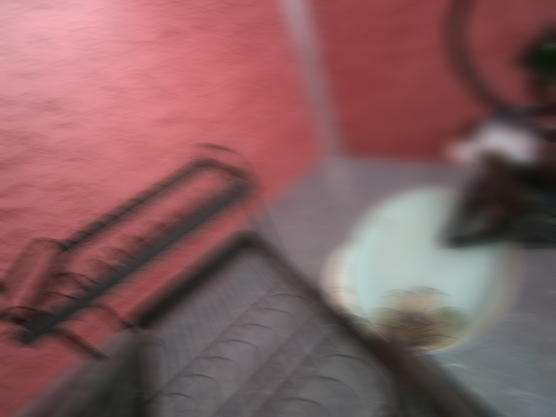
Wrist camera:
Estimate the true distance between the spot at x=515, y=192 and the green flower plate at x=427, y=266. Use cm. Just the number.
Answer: 12.7
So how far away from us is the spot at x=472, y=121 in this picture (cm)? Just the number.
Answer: 29.8
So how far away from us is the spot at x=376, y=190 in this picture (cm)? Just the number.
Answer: 57.9
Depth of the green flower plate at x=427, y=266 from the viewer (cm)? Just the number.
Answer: 30.6
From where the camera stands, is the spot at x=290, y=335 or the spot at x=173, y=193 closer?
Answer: spot at x=290, y=335
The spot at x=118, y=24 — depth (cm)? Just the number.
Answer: 43.9
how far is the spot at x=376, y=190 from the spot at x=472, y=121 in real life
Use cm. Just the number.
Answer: 28.6
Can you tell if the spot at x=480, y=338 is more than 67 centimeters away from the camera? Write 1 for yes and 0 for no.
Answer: 0
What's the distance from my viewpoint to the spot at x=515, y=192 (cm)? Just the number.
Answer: 20.8
